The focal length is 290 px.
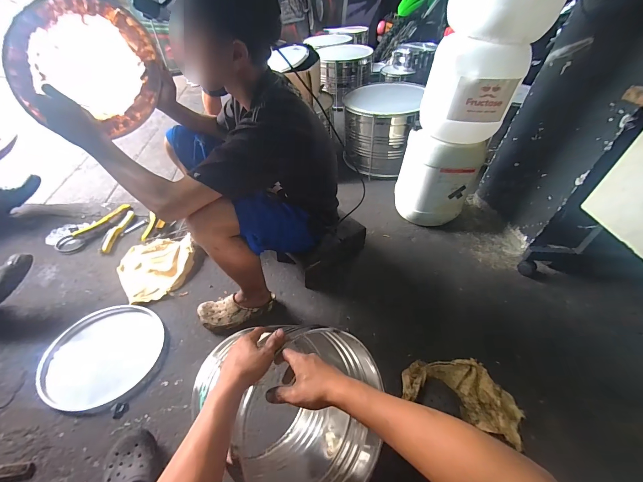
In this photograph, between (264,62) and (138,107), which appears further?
(138,107)

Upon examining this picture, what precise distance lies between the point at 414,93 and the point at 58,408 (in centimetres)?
193.6

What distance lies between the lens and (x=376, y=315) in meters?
1.015

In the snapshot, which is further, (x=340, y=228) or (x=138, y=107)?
(x=340, y=228)

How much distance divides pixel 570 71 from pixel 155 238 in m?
1.591

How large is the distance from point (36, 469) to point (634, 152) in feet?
5.541

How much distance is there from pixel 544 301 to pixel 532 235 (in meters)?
0.295

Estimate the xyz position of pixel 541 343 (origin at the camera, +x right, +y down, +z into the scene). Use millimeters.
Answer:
(756, 352, 1007)

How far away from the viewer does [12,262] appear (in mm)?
868

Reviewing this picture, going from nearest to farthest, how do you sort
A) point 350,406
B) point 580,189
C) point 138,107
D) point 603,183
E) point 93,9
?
point 350,406
point 93,9
point 138,107
point 603,183
point 580,189

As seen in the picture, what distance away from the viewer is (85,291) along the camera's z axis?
102.7 cm

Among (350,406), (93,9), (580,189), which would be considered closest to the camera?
(350,406)

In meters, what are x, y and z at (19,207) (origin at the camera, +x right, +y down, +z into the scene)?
(-1.259, -0.138, 1.222)

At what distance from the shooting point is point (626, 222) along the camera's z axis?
0.833m

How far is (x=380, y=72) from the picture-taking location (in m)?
2.335

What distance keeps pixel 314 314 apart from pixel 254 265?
30.3cm

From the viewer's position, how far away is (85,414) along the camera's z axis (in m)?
0.746

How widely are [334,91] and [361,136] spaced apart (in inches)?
38.03

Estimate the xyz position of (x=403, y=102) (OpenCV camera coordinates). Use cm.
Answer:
(46.3, -78.3, 165.2)

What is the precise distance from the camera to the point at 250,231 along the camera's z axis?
28.77 inches

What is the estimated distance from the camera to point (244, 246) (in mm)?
735

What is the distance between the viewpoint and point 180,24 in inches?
23.35

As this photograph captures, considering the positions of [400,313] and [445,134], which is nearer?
[400,313]
